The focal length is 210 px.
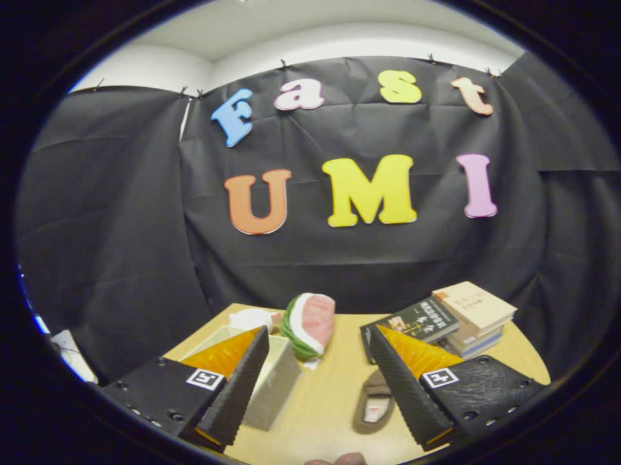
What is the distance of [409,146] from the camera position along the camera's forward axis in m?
0.693

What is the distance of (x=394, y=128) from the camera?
695mm

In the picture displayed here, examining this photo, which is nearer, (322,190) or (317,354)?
(317,354)

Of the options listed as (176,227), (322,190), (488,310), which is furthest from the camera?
(176,227)

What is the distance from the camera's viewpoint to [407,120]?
0.672m

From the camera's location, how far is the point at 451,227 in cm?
68.4

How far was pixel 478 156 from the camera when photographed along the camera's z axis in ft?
1.961

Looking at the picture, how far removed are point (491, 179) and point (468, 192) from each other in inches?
6.02

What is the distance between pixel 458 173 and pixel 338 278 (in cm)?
71.2

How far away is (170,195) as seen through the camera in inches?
35.55

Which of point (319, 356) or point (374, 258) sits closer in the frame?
point (319, 356)

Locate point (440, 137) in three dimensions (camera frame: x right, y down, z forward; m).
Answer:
(0.525, -0.458, 0.643)

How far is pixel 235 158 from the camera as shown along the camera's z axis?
917 millimetres

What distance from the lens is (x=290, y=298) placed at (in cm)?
91.0

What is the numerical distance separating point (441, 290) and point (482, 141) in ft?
2.459

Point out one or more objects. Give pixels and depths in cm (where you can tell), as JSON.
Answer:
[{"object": "watermelon-slice plush", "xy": [310, 324], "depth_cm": 52.6}, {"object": "table", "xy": [326, 394]}, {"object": "pale storage box", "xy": [274, 384], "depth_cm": 30.2}]

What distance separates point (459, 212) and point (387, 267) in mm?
394

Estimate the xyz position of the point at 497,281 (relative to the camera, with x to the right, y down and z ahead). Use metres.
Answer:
(0.845, 0.255, 0.631)
